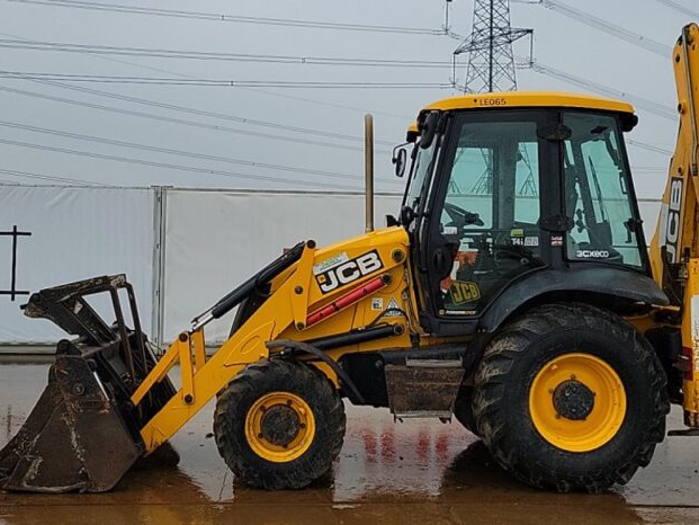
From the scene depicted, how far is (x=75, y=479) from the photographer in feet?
19.9

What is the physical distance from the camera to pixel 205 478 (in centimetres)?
661

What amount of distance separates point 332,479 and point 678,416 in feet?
15.4

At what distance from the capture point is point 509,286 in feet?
21.0

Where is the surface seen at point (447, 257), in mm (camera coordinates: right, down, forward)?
(647, -33, 6412)

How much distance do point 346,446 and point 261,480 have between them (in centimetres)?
171

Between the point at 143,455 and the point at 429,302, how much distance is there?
6.94 ft

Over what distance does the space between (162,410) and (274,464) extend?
2.74ft

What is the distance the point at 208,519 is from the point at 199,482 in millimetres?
902

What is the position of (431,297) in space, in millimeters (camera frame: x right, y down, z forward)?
(544, 235, 6425)

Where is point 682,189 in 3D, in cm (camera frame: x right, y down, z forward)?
(243, -53, 706)

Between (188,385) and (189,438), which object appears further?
(189,438)

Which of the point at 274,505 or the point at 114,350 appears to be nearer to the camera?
the point at 274,505

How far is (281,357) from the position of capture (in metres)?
6.49

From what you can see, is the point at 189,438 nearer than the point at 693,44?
No

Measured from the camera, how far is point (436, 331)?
21.0 ft

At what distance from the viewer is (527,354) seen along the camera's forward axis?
609 centimetres

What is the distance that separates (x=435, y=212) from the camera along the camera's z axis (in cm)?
643

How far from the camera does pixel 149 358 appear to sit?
7578 millimetres

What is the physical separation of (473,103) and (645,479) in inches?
113

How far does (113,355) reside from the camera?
6.90m
